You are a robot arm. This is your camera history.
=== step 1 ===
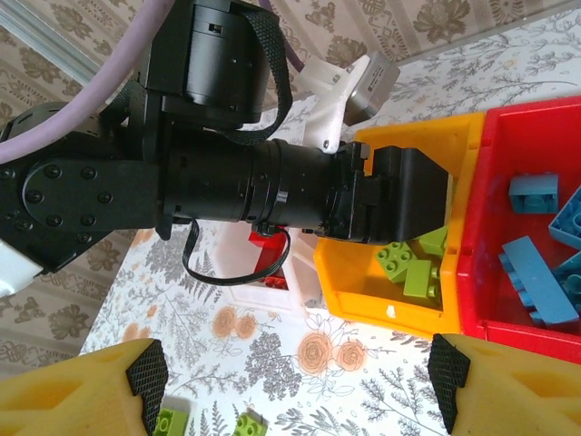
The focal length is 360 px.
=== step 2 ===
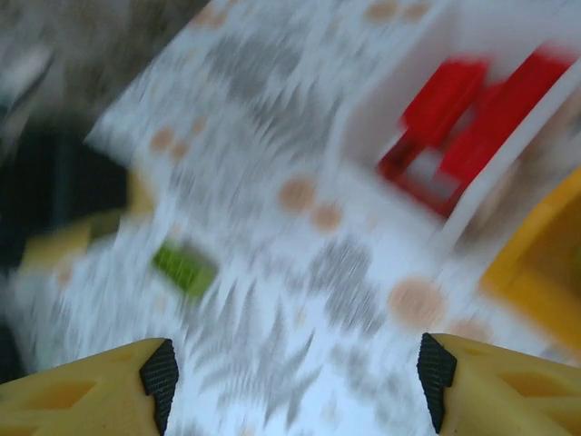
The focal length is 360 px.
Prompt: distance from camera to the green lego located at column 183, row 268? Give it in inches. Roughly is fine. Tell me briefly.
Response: Roughly 13 inches from the viewpoint.

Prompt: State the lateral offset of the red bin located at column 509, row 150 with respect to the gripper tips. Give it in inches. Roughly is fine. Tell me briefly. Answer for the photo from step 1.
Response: Estimate: 7 inches to the right.

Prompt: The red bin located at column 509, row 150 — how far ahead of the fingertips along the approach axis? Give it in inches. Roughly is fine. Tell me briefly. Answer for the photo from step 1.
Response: 8 inches forward.

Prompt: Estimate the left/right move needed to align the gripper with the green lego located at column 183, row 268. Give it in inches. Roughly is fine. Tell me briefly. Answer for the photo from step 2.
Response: Best guess: 4 inches to the left.

